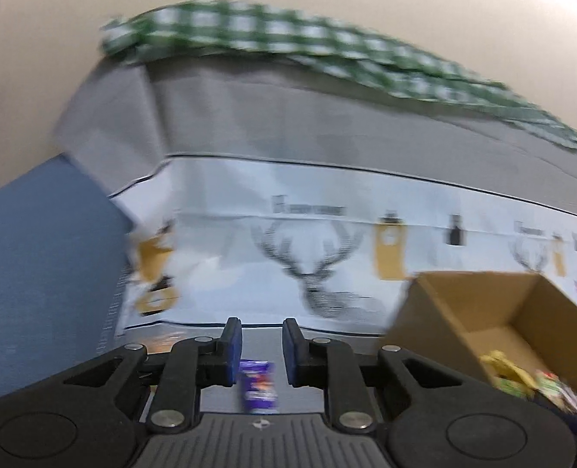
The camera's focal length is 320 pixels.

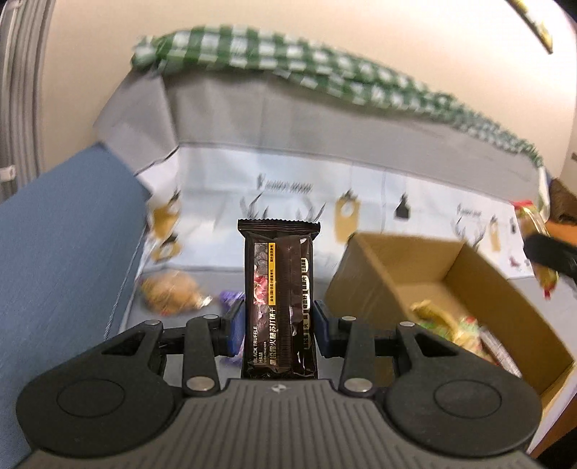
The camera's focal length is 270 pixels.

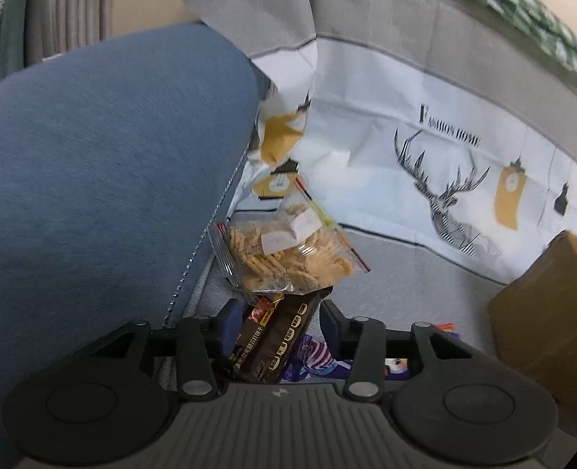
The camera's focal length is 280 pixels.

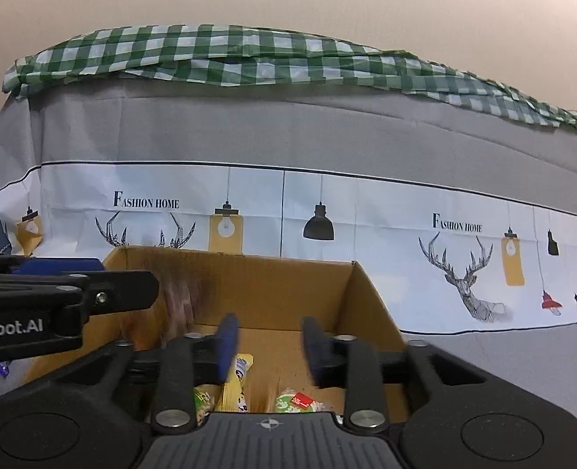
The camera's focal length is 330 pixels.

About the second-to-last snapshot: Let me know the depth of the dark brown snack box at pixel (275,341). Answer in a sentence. The range from the camera to the dark brown snack box at pixel (275,341) is 7.4 inches.
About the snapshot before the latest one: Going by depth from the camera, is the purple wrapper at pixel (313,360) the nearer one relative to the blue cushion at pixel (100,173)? No.
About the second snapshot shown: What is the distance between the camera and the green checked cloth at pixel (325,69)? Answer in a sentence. Looking through the camera, the green checked cloth at pixel (325,69) is about 19.7 inches away.
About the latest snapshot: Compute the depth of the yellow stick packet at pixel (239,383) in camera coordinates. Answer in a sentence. From where the picture was taken, the yellow stick packet at pixel (239,383) is about 11.4 inches away.
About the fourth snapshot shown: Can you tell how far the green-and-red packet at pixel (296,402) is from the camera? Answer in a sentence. In camera coordinates, the green-and-red packet at pixel (296,402) has a depth of 10.7 inches.
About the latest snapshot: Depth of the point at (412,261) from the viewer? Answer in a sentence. Along the camera's viewing axis, the point at (412,261) is 23.9 inches out.
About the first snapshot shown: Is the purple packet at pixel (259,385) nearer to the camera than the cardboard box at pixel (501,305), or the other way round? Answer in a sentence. Of the cardboard box at pixel (501,305) and the purple packet at pixel (259,385), the camera is closer to the purple packet.
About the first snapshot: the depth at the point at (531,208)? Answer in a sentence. The z-distance from the camera to the point at (531,208) is 26.6 inches.
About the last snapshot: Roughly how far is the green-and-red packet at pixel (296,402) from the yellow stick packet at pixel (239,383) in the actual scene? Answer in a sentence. Taking depth into account, the green-and-red packet at pixel (296,402) and the yellow stick packet at pixel (239,383) are 2.3 inches apart.
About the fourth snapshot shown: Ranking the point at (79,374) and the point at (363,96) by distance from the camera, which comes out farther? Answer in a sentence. Comparing the point at (79,374) with the point at (363,96), the object at greater depth is the point at (363,96).
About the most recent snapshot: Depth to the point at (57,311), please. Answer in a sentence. The point at (57,311) is at a depth of 3.3 inches.
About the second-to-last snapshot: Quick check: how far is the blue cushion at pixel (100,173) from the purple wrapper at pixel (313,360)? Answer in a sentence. The blue cushion at pixel (100,173) and the purple wrapper at pixel (313,360) are 6.5 inches apart.
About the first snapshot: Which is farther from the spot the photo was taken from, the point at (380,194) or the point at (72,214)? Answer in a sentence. Seen from the camera, of the point at (380,194) and the point at (72,214) the further one is the point at (380,194).
